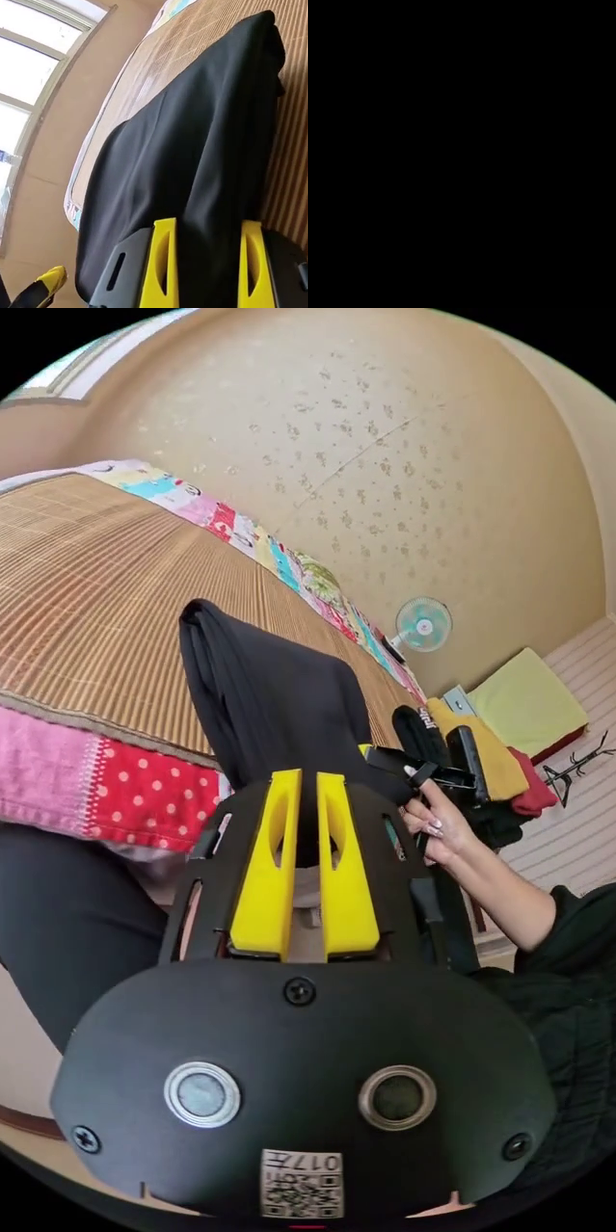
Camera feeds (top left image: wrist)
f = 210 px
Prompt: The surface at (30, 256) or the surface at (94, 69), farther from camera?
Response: the surface at (94, 69)

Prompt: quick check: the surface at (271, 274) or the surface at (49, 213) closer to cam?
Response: the surface at (271, 274)

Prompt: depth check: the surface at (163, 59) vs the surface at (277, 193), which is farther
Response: the surface at (163, 59)

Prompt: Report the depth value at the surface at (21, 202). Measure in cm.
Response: 123 cm

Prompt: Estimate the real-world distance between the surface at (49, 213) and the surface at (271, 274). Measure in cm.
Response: 145 cm

